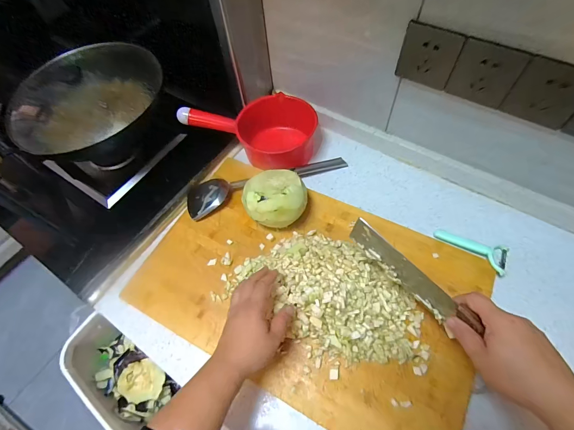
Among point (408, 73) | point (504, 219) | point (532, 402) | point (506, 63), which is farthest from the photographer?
point (504, 219)

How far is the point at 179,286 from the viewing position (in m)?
0.546

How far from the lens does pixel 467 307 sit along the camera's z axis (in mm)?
347

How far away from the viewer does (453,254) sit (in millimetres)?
553

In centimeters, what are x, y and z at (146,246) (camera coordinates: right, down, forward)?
(-27.5, 6.1, 60.4)

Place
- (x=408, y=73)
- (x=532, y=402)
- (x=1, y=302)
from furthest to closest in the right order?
(x=1, y=302), (x=408, y=73), (x=532, y=402)

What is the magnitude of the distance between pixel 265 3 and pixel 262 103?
18.5 centimetres

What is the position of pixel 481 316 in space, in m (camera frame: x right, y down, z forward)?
(0.207, 0.108, 0.327)

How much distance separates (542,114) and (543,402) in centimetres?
40.0

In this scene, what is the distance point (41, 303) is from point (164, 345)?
1390mm

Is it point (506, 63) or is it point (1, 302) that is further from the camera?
point (1, 302)

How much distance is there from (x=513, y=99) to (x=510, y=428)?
47.0 centimetres

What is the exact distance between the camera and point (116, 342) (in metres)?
0.649

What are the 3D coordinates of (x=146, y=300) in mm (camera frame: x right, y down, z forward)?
(-248, 151, 544)

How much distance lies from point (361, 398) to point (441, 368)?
0.409 ft

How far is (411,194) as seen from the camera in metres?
0.631

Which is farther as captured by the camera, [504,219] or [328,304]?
[504,219]

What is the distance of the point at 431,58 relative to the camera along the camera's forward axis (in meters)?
0.486

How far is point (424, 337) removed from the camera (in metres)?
0.479

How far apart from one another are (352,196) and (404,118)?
18.3cm

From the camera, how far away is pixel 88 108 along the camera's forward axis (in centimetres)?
63.2

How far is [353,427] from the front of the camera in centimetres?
42.5

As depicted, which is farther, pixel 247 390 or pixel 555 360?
pixel 247 390
